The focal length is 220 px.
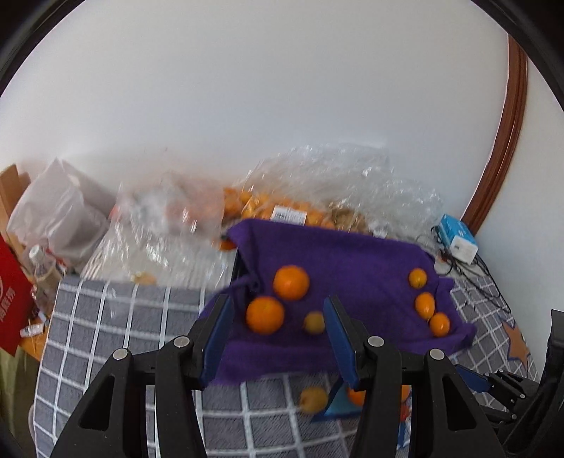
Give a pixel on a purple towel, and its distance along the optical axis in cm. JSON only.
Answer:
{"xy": [353, 261], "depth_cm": 34.0}

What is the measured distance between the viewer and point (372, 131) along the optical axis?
38.0 cm

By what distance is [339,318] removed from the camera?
88 millimetres

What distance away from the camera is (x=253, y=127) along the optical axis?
360 mm

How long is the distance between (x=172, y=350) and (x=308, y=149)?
36.2 cm

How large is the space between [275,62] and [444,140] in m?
0.443

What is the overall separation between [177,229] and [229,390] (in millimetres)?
209

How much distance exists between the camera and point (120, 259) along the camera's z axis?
22.3 cm

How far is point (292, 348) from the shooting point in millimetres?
181

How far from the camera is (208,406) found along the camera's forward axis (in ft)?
0.489

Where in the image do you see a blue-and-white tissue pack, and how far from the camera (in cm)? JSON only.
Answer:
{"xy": [458, 240], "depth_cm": 40.8}

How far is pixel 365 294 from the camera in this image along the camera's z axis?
288 mm

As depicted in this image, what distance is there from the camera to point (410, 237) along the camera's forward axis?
1.408 ft

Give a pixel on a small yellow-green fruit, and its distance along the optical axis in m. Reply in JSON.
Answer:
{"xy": [314, 321], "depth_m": 0.220}

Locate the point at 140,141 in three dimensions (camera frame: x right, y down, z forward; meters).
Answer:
(-0.283, -0.209, 0.337)

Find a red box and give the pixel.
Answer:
(11, 307)

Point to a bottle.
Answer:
[39,257]

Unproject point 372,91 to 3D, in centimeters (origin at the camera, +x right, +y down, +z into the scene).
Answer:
(18.4, -30.5, 32.5)

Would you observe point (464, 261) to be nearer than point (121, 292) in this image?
No

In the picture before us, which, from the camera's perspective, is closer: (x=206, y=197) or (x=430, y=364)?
(x=430, y=364)

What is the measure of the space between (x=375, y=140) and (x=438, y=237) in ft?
0.999

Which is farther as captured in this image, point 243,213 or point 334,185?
point 334,185
